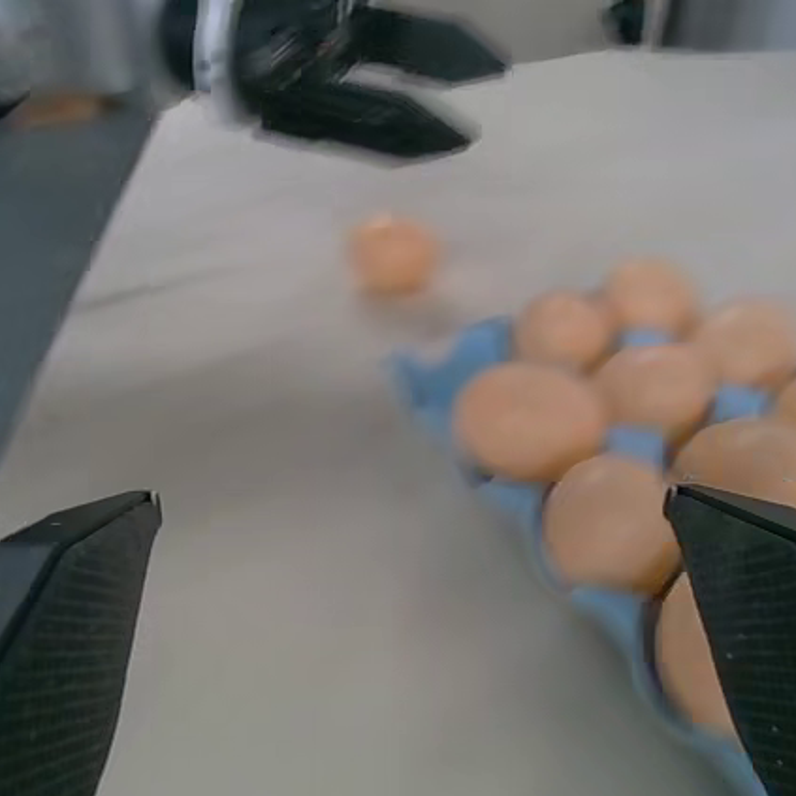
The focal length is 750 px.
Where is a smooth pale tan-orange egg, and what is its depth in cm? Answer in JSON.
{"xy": [527, 418], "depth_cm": 24.5}
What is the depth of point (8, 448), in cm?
30.5
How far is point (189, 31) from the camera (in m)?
0.263
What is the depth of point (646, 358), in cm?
26.6
